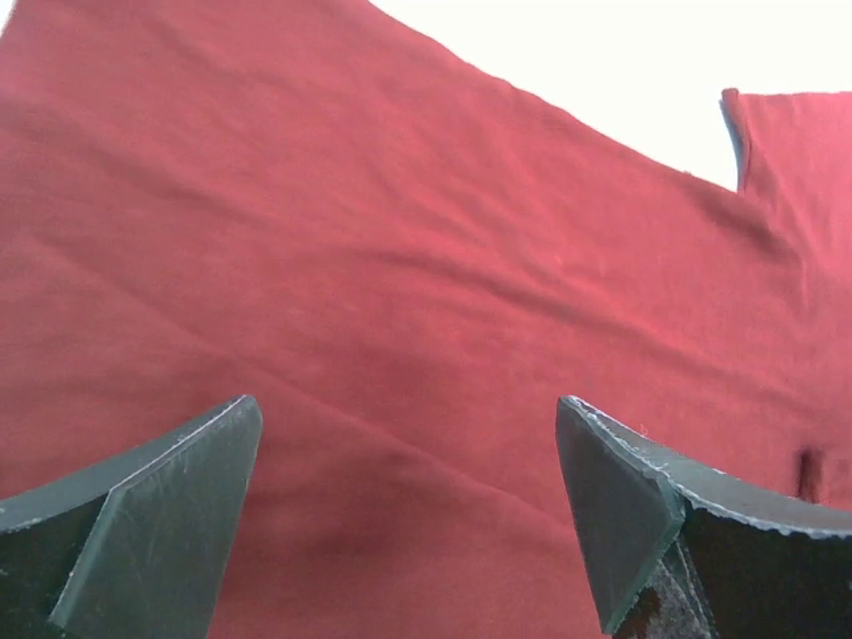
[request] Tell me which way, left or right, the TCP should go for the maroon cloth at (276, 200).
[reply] left
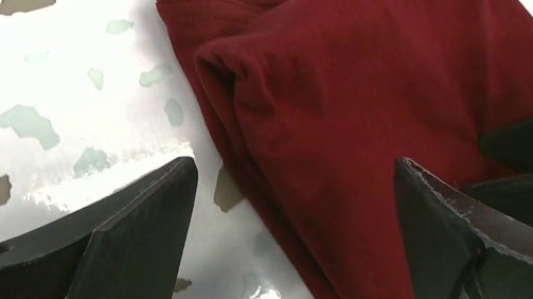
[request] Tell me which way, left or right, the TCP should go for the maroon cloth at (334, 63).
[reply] right
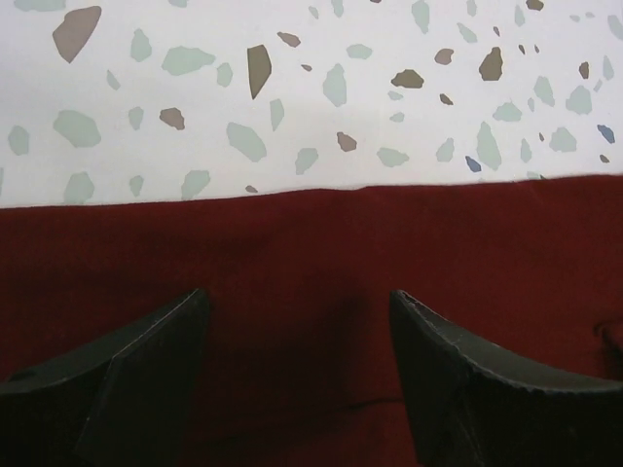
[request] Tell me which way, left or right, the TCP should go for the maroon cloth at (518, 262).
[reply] right
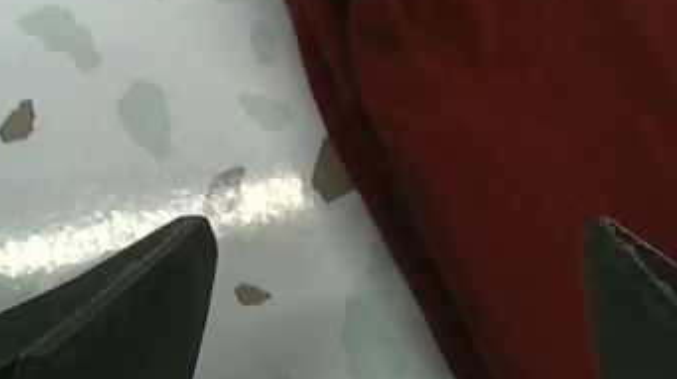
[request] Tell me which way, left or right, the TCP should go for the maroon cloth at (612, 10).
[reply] right
